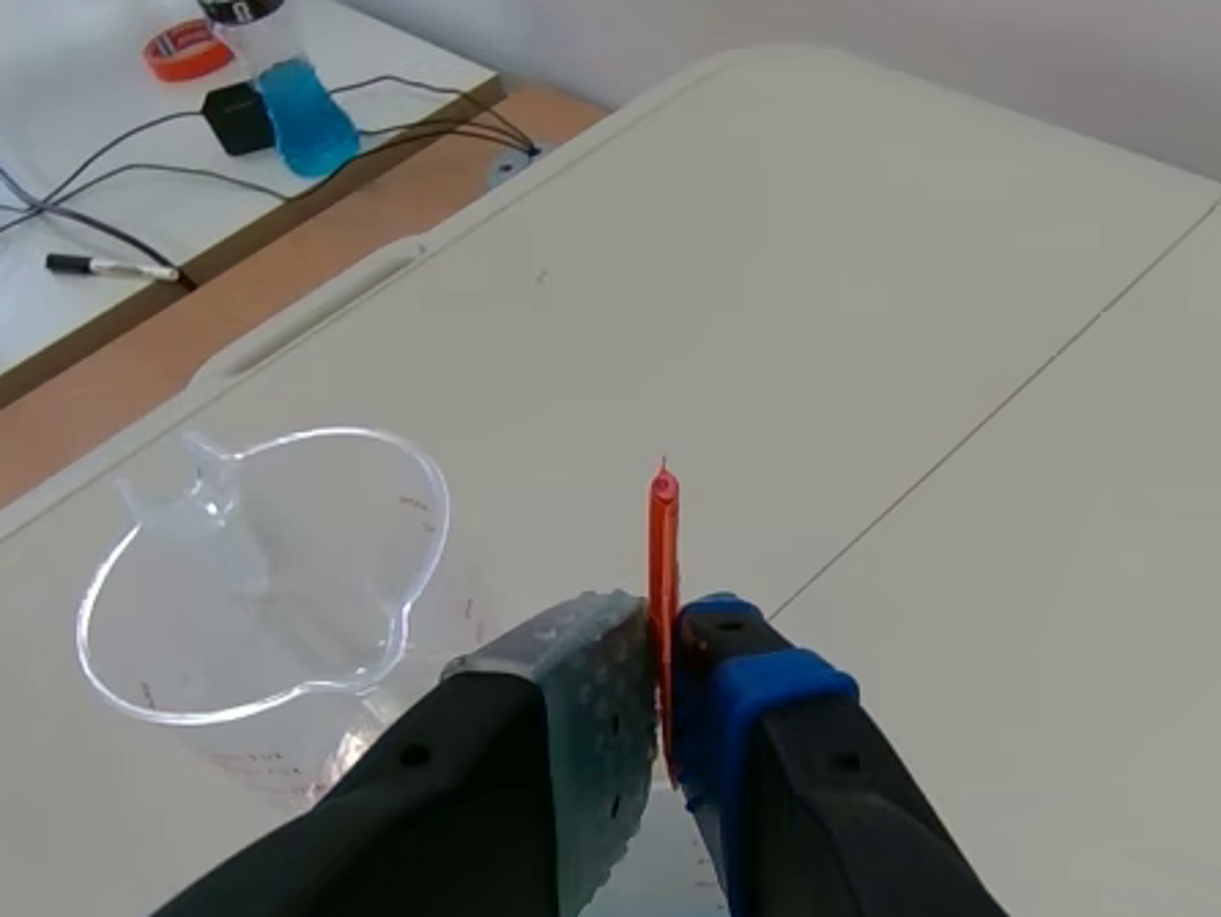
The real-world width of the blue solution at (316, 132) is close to 2.2 in.
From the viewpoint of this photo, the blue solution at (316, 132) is 36.5 in away.
